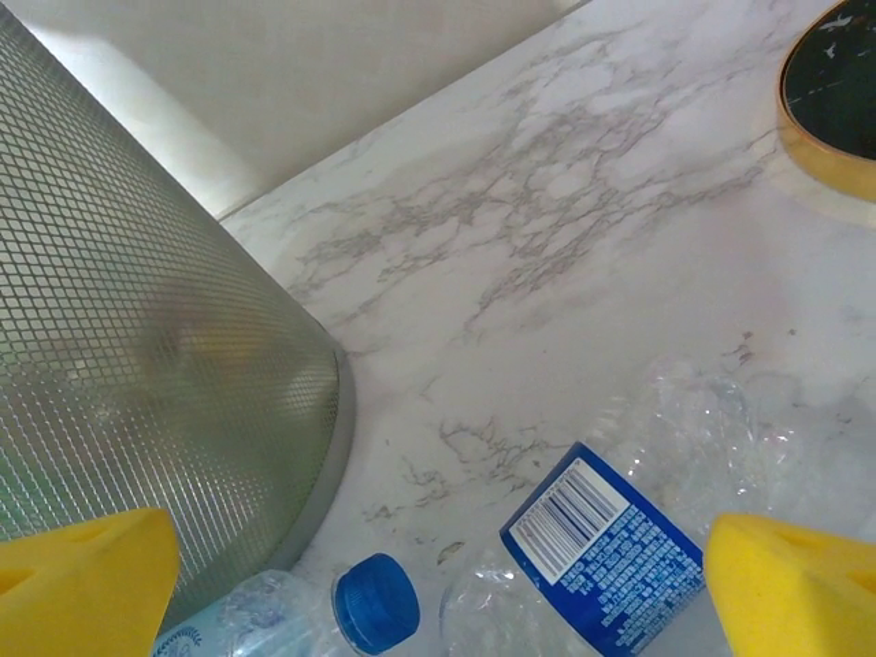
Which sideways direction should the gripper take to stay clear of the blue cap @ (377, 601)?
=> Right
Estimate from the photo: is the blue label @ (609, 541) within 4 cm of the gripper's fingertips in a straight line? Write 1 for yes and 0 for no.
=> 0
